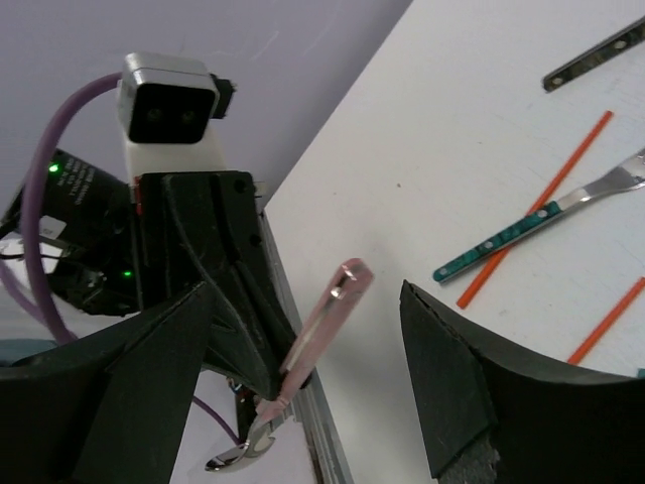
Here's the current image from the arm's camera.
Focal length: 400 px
sideways offset the handle @ (542, 216) vs gripper
(in cm)
right 17cm
sideways offset the fork @ (626, 176) vs gripper
(in cm)
right 22cm
How far ahead of your fingertips is the fork @ (626, 176), counting only the way the gripper faces in cm?
about 13cm
What's the along-axis gap between the gripper tips and the handle @ (542, 216) in cm?
about 12cm
